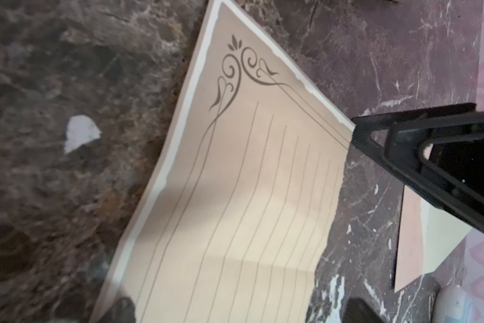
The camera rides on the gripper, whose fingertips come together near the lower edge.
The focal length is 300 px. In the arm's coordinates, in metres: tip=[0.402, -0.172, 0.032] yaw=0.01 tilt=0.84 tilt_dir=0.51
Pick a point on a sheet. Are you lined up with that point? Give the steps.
Sheet: at (228, 229)
Going straight down, the gripper lands at: (186, 284)
Gap right in the picture ≈ 0.019 m
Gap up in the picture ≈ 0.015 m
Picture right, in the arm's axes = (cos(yaw), sin(yaw)) = (cos(0.01), sin(0.01)) = (1.000, 0.010)
Picture up, in the arm's axes = (-sin(yaw), cos(yaw)) = (-0.010, 1.000)
Move = gap right × picture right + gap up × picture up = 0.019 × (1.000, 0.010) + 0.015 × (-0.010, 1.000) = (0.019, 0.015) m
New position = tip + move = (0.402, -0.172) + (0.019, 0.015) = (0.421, -0.157) m
Length of the move = √(0.019² + 0.015²) = 0.024 m
Lined up (within 0.02 m)? 0.024 ≥ 0.02, so no
